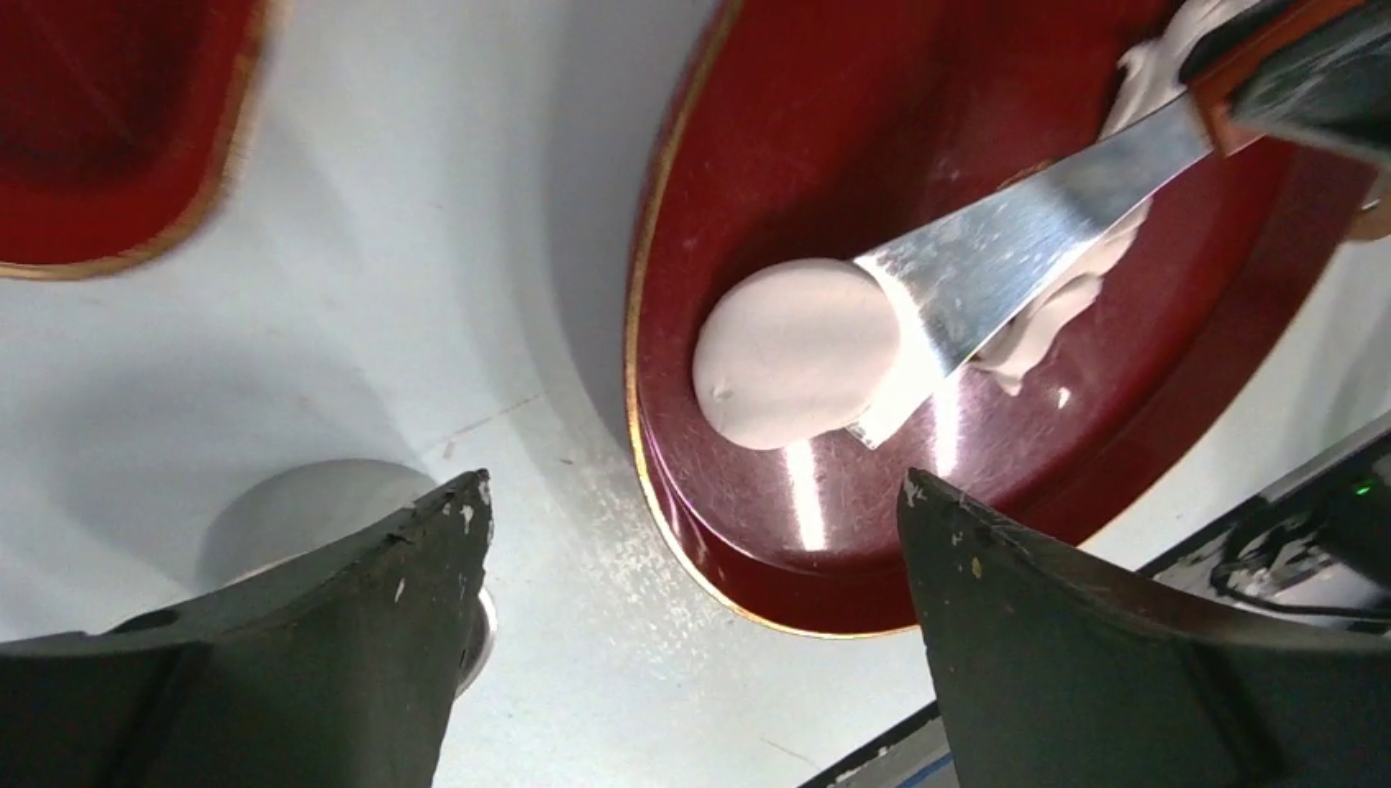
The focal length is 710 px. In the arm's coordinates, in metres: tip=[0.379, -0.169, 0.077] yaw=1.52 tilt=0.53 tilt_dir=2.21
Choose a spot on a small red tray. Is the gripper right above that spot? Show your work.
Small red tray: pixel (861, 110)
Where the gripper would land: (639, 410)
Offset right in the picture ≈ 0.074 m
Offset up in the picture ≈ 0.061 m
Picture right, in the arm's axes = (cos(yaw), sin(yaw)) = (cos(1.52), sin(1.52)) = (0.051, 0.999)
Picture up, in the arm's axes = (-sin(yaw), cos(yaw)) = (-0.999, 0.051)
Move = offset right · picture right + offset up · picture up = 0.074 · (0.051, 0.999) + 0.061 · (-0.999, 0.051) = (-0.057, 0.077) m
New position = tip + move = (0.379, -0.169) + (-0.057, 0.077) = (0.322, -0.092) m
Length of the move = √((-0.057)² + 0.077²) = 0.096 m
Lined up (within 0.02 m)? 0.096 ≥ 0.02, so no
